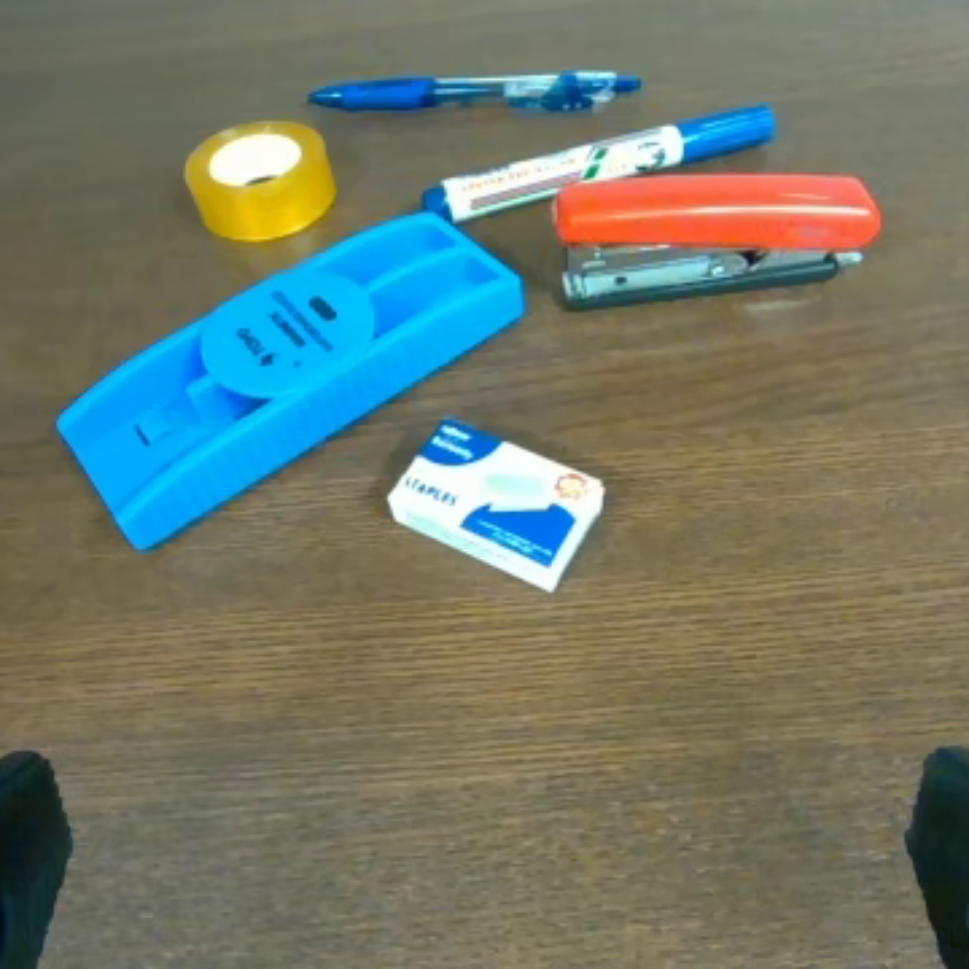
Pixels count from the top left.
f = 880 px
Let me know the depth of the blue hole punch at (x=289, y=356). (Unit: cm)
About 25.9 cm.
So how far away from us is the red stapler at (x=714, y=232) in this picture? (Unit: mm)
About 273 mm.
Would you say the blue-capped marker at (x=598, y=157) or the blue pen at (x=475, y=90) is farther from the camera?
The blue pen.
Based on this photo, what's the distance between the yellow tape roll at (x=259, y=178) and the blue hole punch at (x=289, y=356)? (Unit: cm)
About 11.8 cm.
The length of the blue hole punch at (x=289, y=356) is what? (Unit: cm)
About 14.0 cm.
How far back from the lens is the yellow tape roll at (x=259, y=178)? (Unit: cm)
About 33.8 cm.
